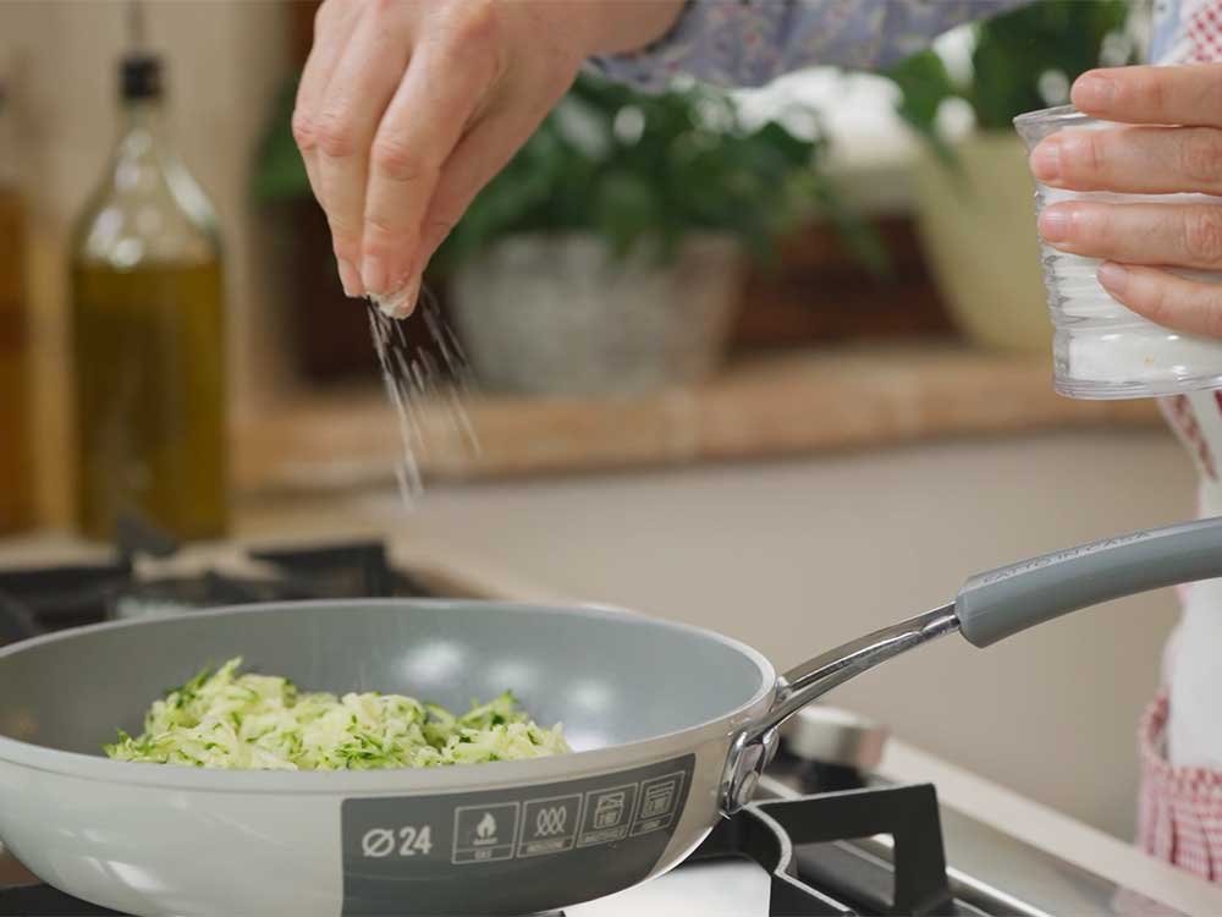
How long is the shredded zucchini seen at <323, 728> from one end to the other? [cm]
Answer:
16 cm
Tell me the width of the olive oil bottle seen at <149, 334> in the real world. [cm]
Answer:
8 cm
Which of the shredded zucchini seen at <323, 728> or the olive oil bottle seen at <149, 334> is the shorter distance from the camera?
Answer:
the shredded zucchini
Which object is bigger overall: the blurred green plant seen at <636, 176> or the white planter pot seen at <595, 316>?
Answer:
the blurred green plant
